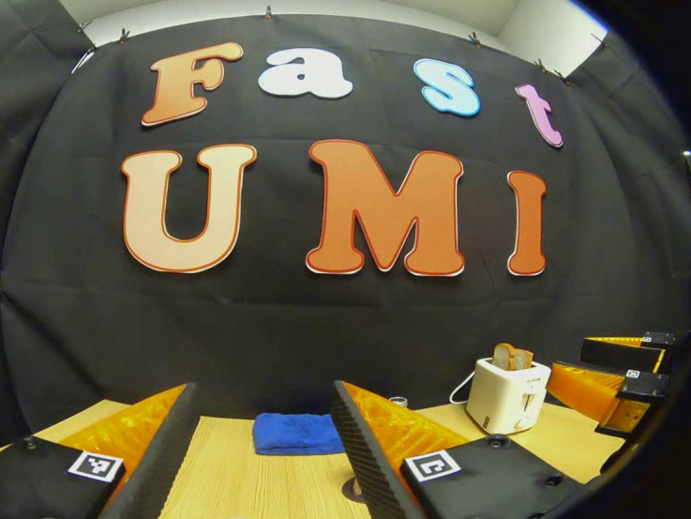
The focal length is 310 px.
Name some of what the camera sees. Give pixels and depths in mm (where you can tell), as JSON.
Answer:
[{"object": "coaster", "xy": [353, 488]}, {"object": "white toaster", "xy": [507, 395]}, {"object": "folded blue cloth", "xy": [297, 433], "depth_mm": 508}]

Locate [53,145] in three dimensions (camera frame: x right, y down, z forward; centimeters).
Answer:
(-72.1, -35.7, 44.4)

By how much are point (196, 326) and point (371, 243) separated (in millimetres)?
422

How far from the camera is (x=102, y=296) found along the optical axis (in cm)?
50.3

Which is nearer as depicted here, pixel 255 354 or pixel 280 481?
pixel 280 481

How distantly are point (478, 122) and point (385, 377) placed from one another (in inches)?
30.46

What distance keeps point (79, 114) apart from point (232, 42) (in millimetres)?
501

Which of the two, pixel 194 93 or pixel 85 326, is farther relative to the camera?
pixel 194 93

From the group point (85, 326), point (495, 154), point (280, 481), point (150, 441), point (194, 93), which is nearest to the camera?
point (150, 441)

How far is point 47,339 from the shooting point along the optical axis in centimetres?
42.0

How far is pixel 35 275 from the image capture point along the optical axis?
412 mm

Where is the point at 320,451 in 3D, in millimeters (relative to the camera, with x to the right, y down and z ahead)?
(-17, 409, 461)

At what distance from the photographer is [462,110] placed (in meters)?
0.714

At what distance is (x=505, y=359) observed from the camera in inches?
22.77

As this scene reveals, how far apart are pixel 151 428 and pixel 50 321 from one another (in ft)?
2.285

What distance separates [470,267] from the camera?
0.646 meters

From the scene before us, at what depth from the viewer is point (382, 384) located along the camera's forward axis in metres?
0.638

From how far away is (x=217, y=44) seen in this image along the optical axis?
1.975 ft
